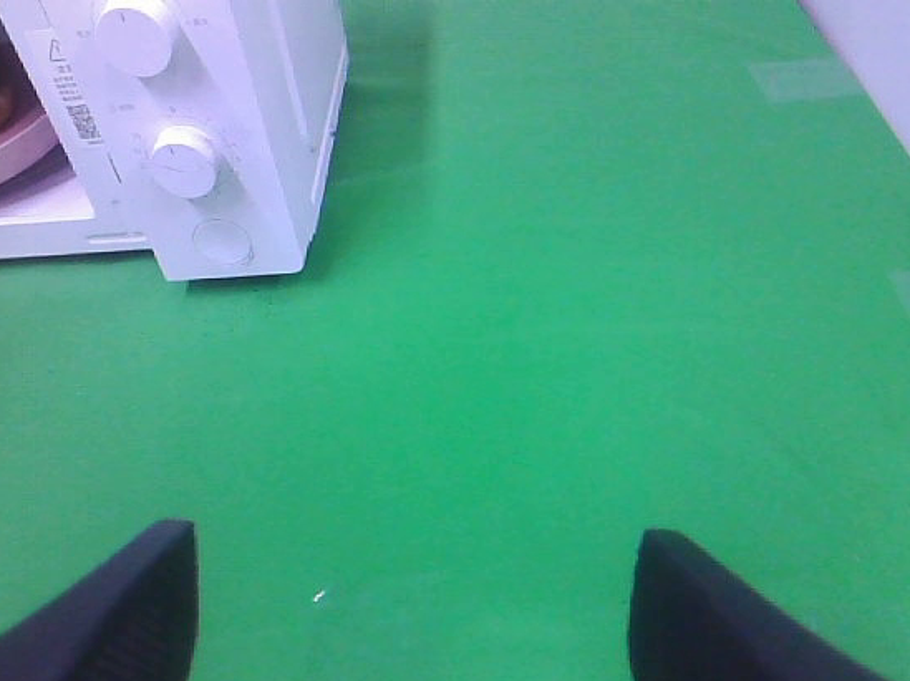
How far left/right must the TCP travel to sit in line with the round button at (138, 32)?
left 12.7 cm
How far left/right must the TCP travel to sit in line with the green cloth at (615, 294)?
right 12.9 cm
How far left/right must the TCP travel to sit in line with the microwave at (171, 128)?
left 12.6 cm
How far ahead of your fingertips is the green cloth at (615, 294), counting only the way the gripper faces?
approx. 38.9 cm
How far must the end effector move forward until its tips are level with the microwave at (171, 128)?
approx. 36.8 cm
